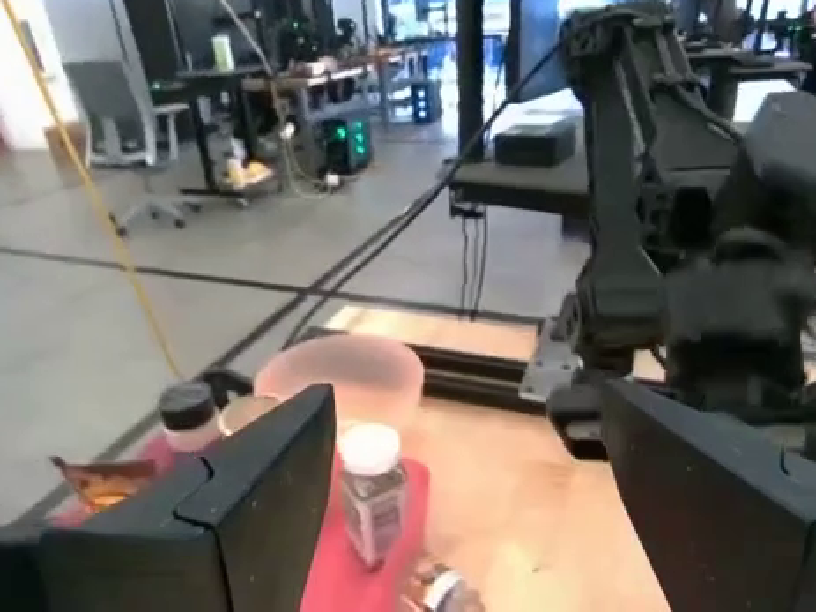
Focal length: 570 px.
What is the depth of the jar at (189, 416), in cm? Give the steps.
True size: about 4.3 cm
Edges: (162, 423), (215, 411)
Size in pixels = sqrt((215 - 162)^2 + (423 - 411)^2) = 54 px
Distance from the camera = focal length * true size / size in pixels = 570 * 4.3 / 54 = 45.4 cm
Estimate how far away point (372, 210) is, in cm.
396.8
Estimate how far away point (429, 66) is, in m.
5.384
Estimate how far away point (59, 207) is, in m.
4.483
